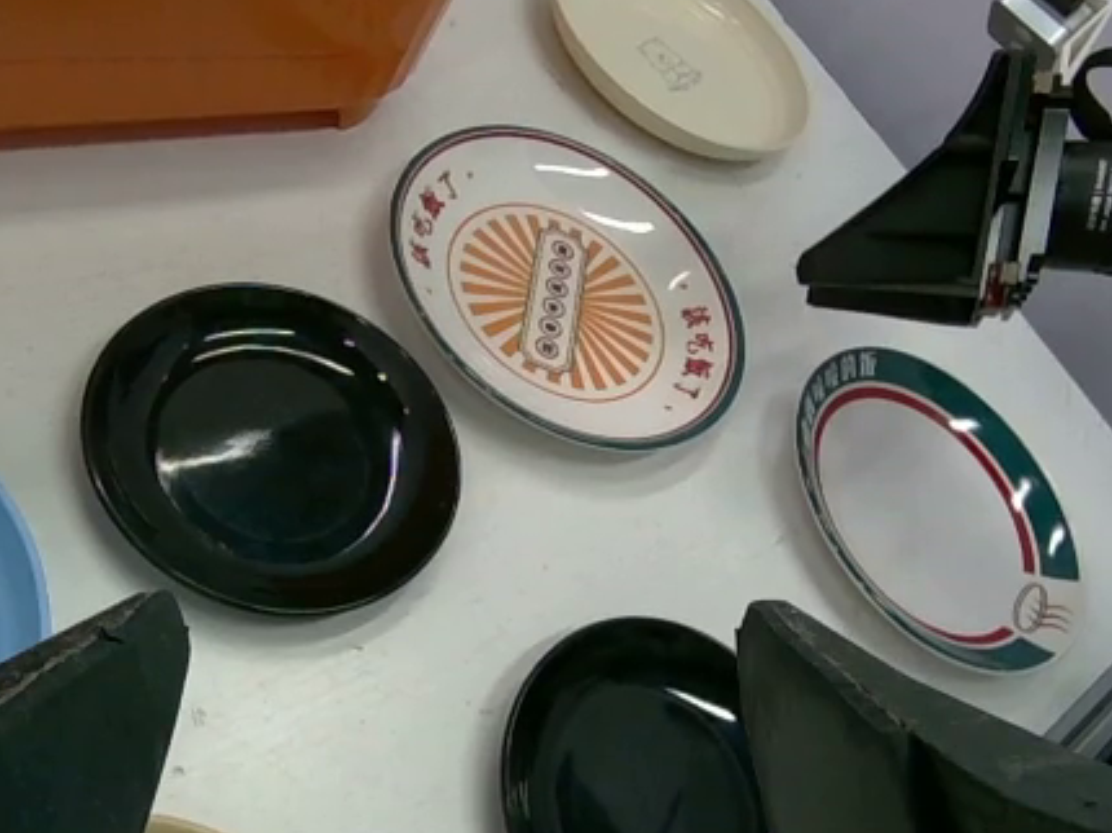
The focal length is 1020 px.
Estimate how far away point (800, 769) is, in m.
0.119
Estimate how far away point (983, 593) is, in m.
0.557
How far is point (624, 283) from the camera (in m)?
0.554
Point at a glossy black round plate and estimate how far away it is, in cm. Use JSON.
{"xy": [272, 456], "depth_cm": 40.6}
